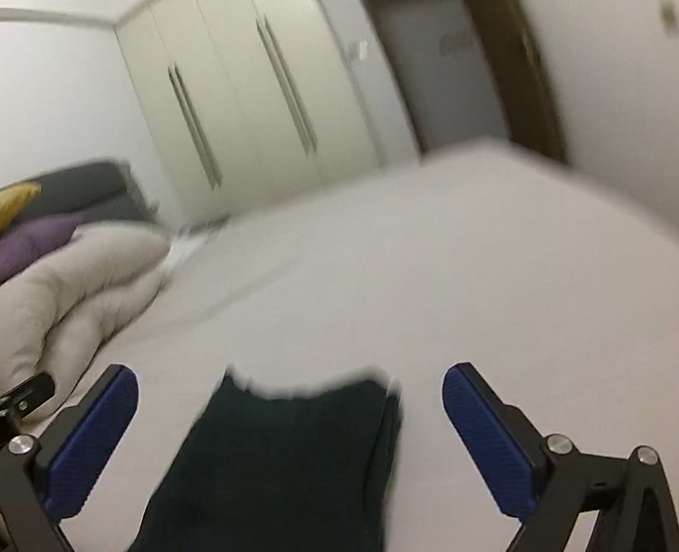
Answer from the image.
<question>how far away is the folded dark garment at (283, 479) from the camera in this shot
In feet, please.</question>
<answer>1.0 feet</answer>
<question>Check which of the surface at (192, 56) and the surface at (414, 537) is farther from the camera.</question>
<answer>the surface at (192, 56)</answer>
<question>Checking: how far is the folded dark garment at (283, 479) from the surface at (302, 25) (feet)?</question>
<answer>8.4 feet</answer>
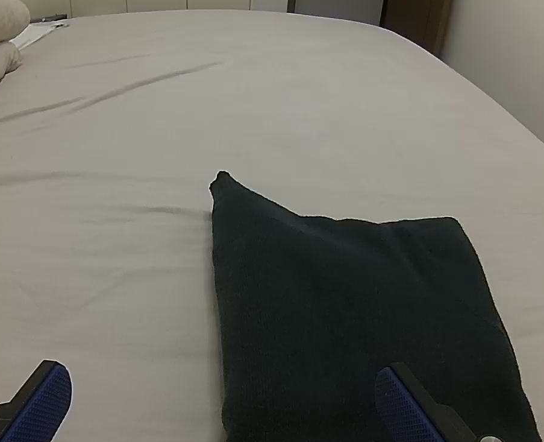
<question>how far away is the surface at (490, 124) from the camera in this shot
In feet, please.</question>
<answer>2.1 feet</answer>
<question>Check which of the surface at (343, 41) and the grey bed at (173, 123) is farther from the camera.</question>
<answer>the surface at (343, 41)</answer>
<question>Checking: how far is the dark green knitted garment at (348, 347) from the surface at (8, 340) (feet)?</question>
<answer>0.8 feet</answer>
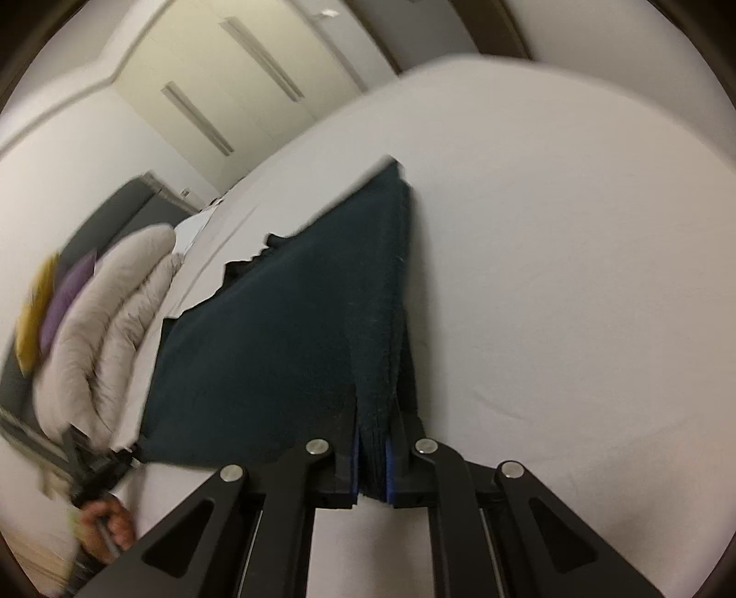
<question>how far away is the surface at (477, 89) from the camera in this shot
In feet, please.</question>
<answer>1.1 feet</answer>
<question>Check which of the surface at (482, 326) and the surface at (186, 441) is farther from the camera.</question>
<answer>the surface at (186, 441)</answer>
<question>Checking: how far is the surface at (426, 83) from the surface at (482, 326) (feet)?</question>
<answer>2.6 feet</answer>
